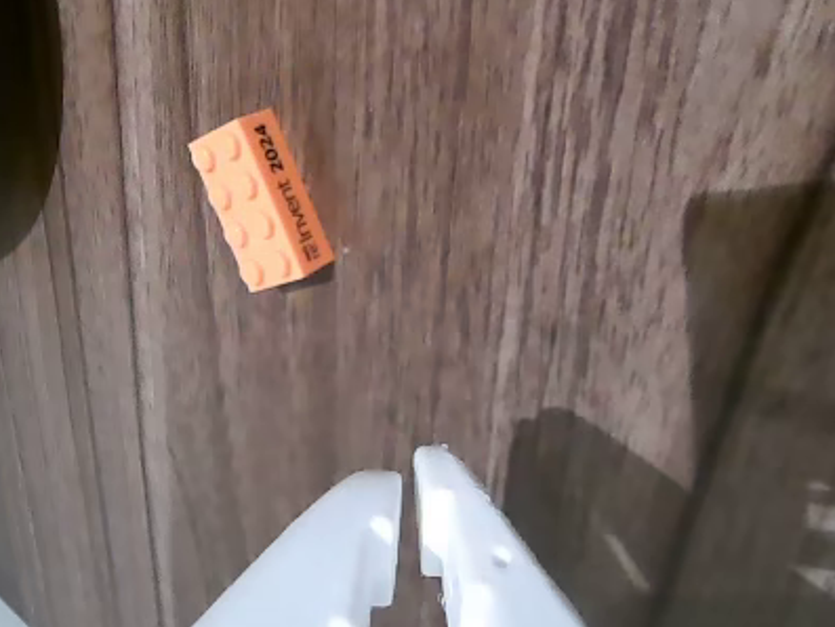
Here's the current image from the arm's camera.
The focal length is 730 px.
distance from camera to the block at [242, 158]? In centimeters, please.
Roughly 15.2 centimeters.

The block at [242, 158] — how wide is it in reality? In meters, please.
Roughly 0.020 meters.

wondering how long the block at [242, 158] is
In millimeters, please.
Roughly 36 millimeters.

